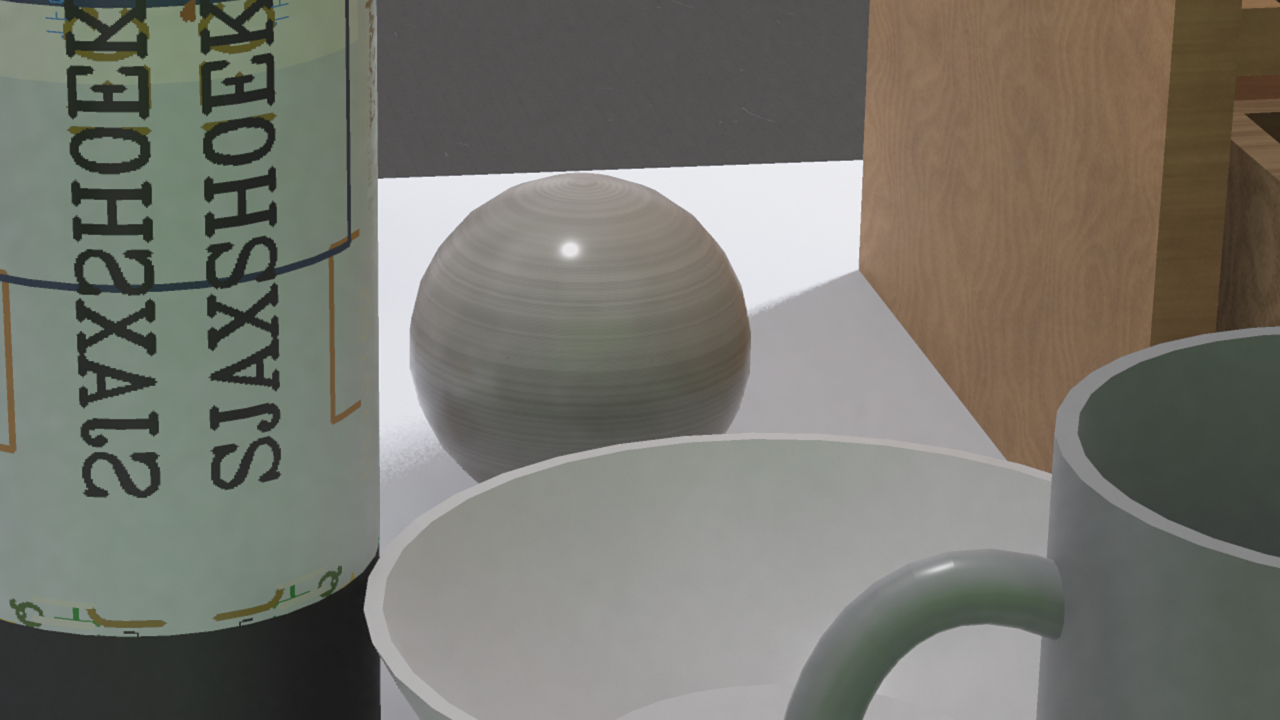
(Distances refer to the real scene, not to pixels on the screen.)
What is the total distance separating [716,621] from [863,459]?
0.130 feet

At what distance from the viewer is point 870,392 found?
791mm

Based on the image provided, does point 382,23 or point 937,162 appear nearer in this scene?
point 937,162

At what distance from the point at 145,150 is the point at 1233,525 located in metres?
0.169

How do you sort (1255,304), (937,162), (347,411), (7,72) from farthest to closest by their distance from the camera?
(937,162) → (1255,304) → (347,411) → (7,72)

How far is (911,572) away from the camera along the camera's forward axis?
483mm

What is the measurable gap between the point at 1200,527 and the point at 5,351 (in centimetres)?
18.3

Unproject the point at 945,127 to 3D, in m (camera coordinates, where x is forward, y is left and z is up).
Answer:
(0.787, -0.065, 0.049)

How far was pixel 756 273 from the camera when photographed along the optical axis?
860mm

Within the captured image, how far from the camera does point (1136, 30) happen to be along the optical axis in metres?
0.665

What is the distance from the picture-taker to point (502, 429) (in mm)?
696

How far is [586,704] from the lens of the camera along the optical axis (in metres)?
0.634

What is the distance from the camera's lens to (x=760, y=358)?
2.653 ft

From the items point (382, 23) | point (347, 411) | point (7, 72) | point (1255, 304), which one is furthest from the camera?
point (382, 23)

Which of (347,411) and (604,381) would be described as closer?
(347,411)

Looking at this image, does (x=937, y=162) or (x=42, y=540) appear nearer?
(x=42, y=540)

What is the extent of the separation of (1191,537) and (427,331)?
0.891 feet

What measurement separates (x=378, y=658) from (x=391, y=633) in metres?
0.033

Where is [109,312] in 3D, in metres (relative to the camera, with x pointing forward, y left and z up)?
(0.560, 0.080, 0.007)

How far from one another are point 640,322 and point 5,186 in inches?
6.51

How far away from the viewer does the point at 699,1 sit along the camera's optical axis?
3659 millimetres

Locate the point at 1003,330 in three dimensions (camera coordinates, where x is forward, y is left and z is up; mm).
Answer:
(754, -74, 6)

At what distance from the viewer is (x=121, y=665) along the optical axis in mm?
582
